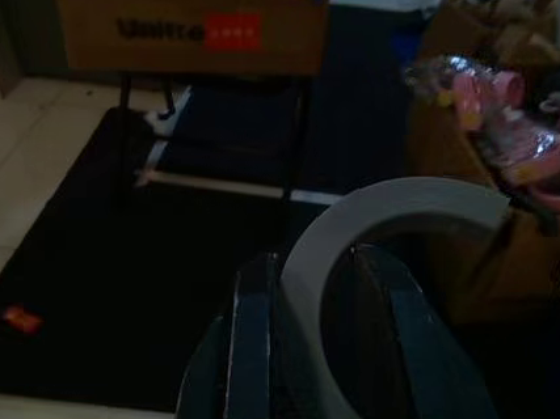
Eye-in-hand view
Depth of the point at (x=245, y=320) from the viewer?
Approximately 3.2 in.

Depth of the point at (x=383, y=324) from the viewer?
Approximately 3.1 in.

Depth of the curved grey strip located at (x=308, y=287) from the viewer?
Approximately 3.8 in.

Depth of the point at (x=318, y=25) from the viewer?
Approximately 35.2 in.

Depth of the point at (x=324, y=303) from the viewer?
Approximately 3.8 in.

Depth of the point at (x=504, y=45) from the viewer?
Approximately 53.5 in.

